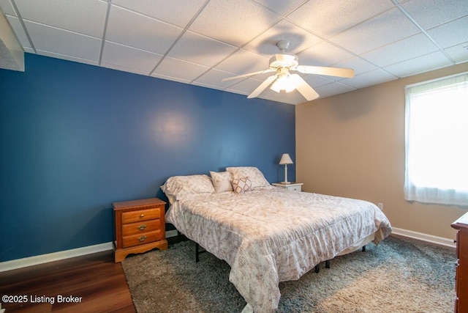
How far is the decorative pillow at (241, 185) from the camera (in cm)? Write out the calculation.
Endpoints: (232, 186), (251, 183)
Actual size ≈ 30.8 cm
Apparent size = √((251 - 232)² + (186 - 183)²) = 19 px
Focal length ≈ 210 px
Distance from the camera = focal length × actual size / apparent size = 210 × 30.8 / 19 = 340.4 cm
